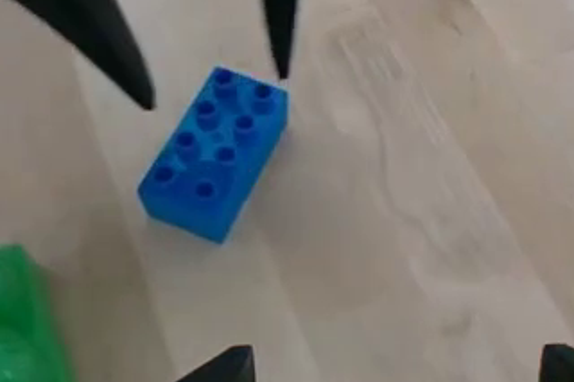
Query: width of the blue block, in millimeters? No need to be exact. Number only.
Result: 34
Query: What depth would a depth sensor at the camera report for the blue block, in millimeters? No need to be exact. Number only.
Result: 203
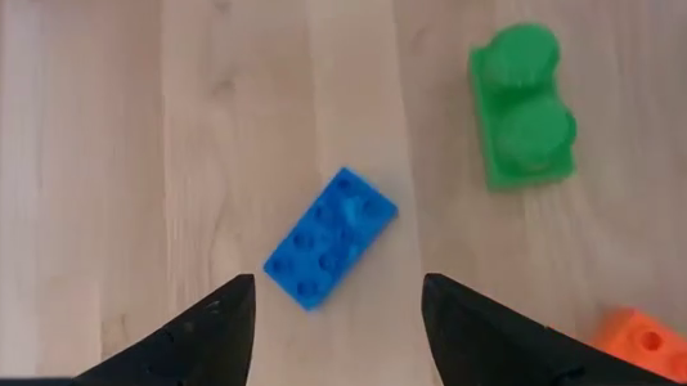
Query: width of the green block at (526, 122), in millimeters? No need to be exact. Number only.
Result: 34
Query: What depth would a depth sensor at the camera report for the blue block at (346, 218), in millimeters? No need to be exact. Number only.
Result: 186
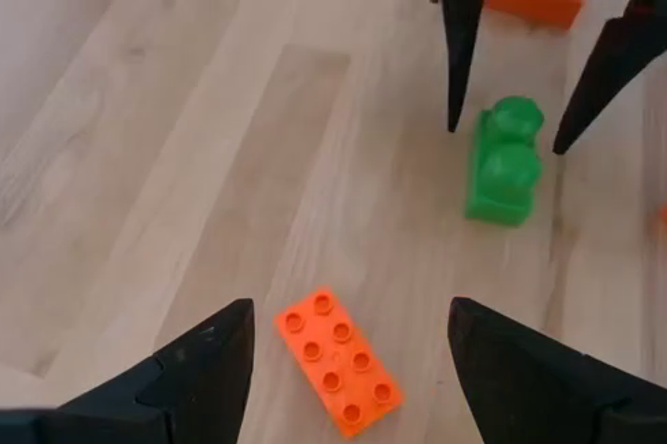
Query: width of the orange block at (351, 380), in millimeters? No need to be exact. Number only.
Result: 30
Query: What depth would a depth sensor at the camera report for the orange block at (351, 380), in millimeters? No need to be exact. Number only.
Result: 192
